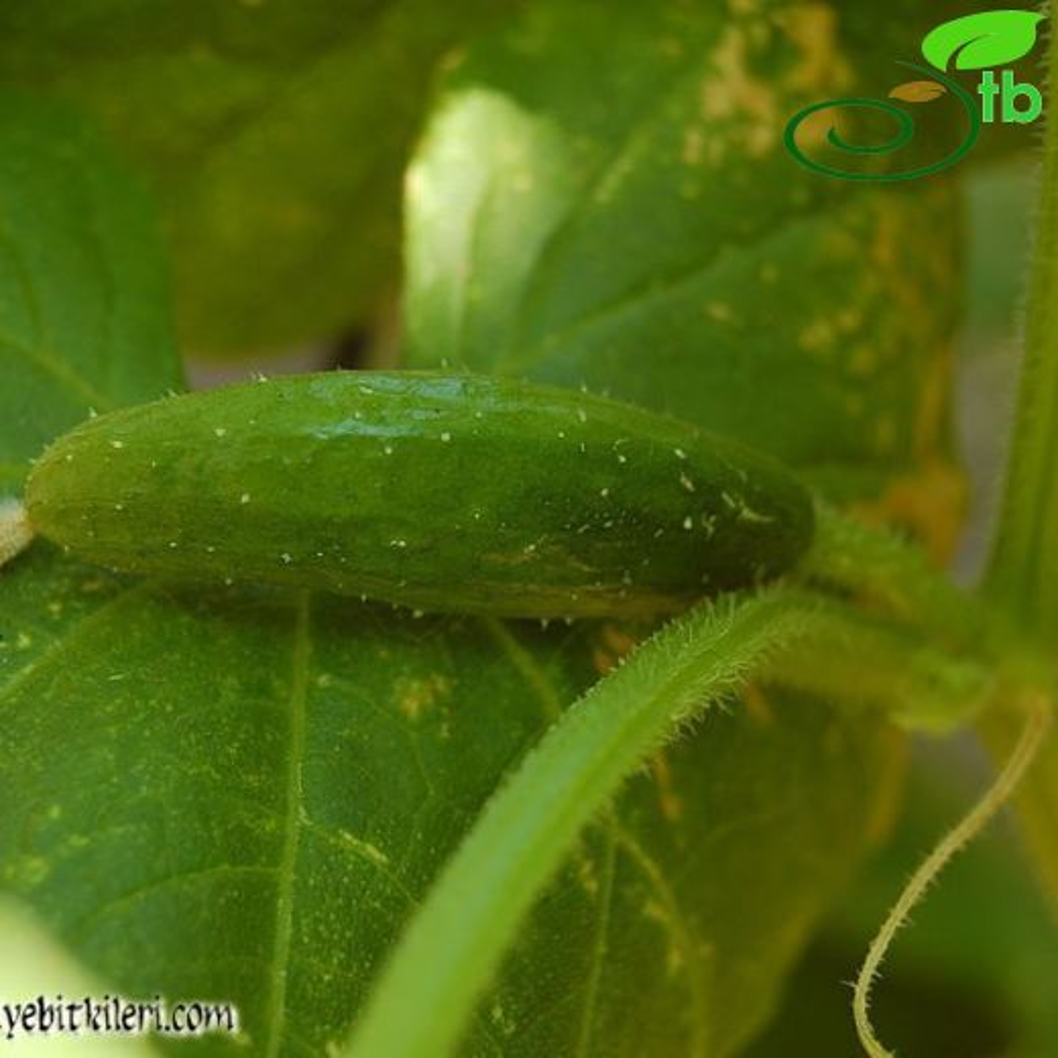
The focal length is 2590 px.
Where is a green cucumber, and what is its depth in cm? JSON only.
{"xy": [424, 495], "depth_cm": 22.4}
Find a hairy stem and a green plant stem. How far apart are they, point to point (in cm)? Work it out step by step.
Hairy stem: pixel (890, 576), depth ≈ 25.9 cm
Green plant stem: pixel (572, 800), depth ≈ 20.2 cm
Offset in the image plane ≈ 3.7 cm
Depth offset = 25.9 - 20.2 = 5.7 cm
Straight-line distance = √(offset in the image plane² + depth offset²) = √(3.7² + 5.7²) = 6.8 cm
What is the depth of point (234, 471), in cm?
22.2
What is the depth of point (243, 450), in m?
0.223
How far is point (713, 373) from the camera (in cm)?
27.2
